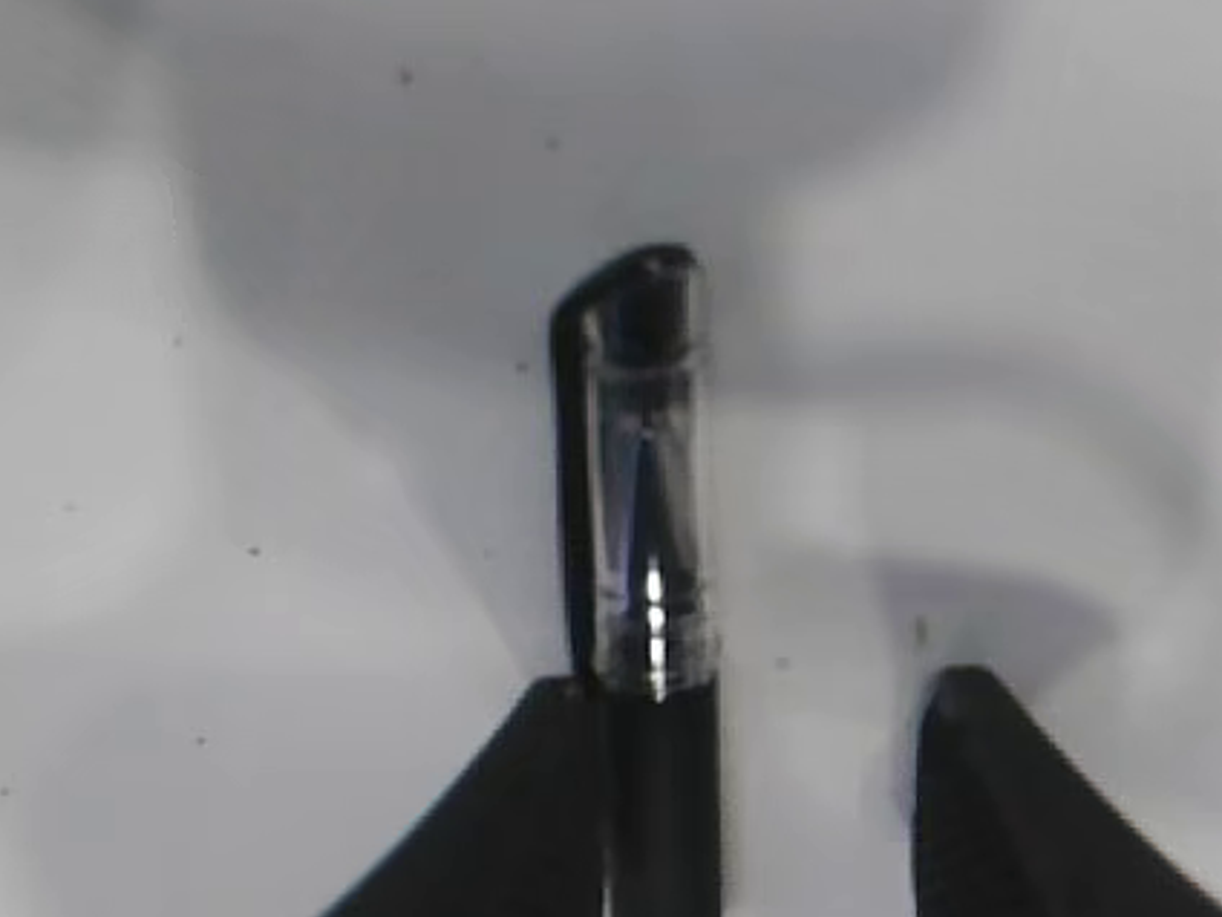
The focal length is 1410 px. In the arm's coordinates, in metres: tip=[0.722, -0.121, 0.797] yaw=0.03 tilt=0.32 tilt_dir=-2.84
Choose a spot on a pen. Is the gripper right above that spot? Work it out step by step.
Pen: at (644, 650)
Where the gripper would land: (753, 713)
Offset right in the picture ≈ -0.007 m
Offset up in the picture ≈ 0.011 m
Picture right, in the arm's axes = (cos(yaw), sin(yaw)) = (cos(0.03), sin(0.03)) = (1.000, 0.030)
Picture up, in the arm's axes = (-sin(yaw), cos(yaw)) = (-0.030, 1.000)
Move = offset right × picture right + offset up × picture up = -0.007 × (1.000, 0.030) + 0.011 × (-0.030, 1.000) = (-0.007, 0.011) m
Goal = tip + move = (0.722, -0.121) + (-0.007, 0.011) = (0.715, -0.110) m
Length of the move = √((-0.007)² + 0.011²) = 0.013 m
Lined up (within 0.02 m)? 0.013 < 0.02, so yes
